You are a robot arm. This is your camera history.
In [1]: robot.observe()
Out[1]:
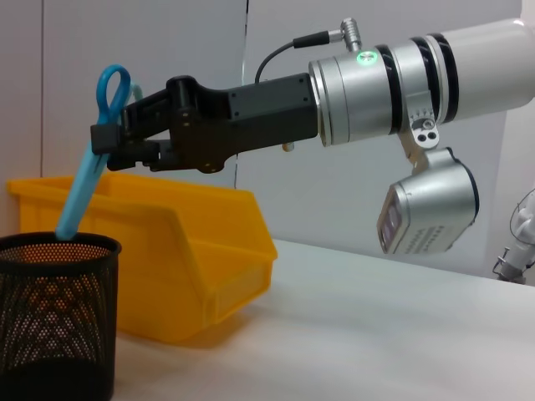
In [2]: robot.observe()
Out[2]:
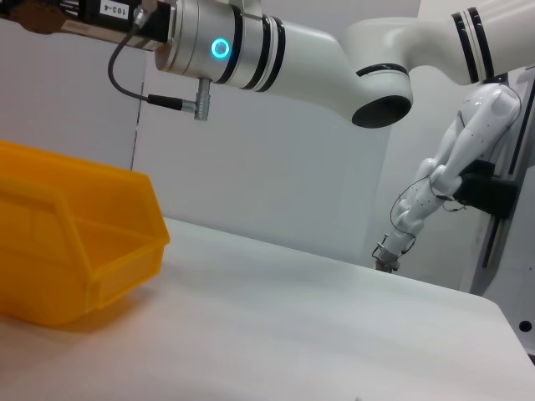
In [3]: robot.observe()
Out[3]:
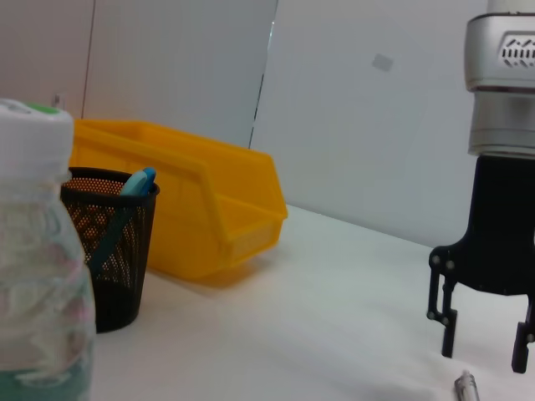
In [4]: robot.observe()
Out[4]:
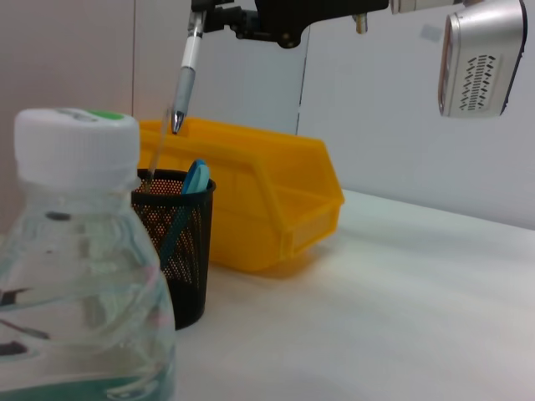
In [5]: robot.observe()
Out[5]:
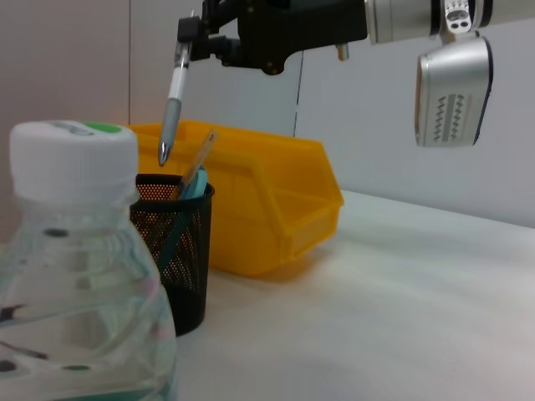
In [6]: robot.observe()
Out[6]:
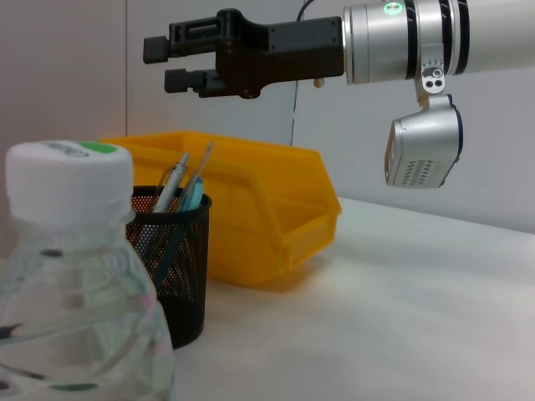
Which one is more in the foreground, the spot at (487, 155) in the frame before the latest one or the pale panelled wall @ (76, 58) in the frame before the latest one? pale panelled wall @ (76, 58) in the frame before the latest one
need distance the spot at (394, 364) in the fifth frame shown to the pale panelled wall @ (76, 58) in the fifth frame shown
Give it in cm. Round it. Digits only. 38
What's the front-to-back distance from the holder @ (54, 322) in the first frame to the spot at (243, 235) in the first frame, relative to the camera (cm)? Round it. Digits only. 22
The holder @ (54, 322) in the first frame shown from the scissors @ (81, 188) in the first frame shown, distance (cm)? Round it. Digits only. 9
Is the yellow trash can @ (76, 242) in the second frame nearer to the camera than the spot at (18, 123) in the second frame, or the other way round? yellow trash can @ (76, 242) in the second frame
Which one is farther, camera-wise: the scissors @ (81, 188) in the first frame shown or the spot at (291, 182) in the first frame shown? spot at (291, 182) in the first frame shown
